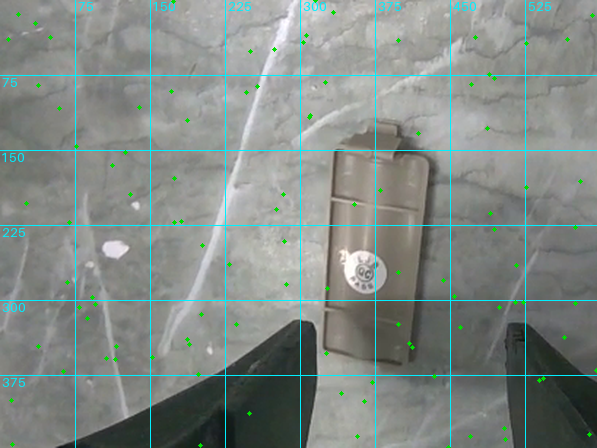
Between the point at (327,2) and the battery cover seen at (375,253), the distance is 0.059 m.
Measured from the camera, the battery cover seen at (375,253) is 0.155 m away.
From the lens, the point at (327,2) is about 0.145 m away.
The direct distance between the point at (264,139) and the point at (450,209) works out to 0.048 m.
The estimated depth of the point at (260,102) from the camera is 0.158 m.
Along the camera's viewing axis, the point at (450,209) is 0.146 m out.
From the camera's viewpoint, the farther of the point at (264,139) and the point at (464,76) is the point at (264,139).
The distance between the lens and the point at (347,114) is 0.150 m.
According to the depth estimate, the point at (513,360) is 0.122 m from the camera.
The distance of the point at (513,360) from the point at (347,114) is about 0.068 m.
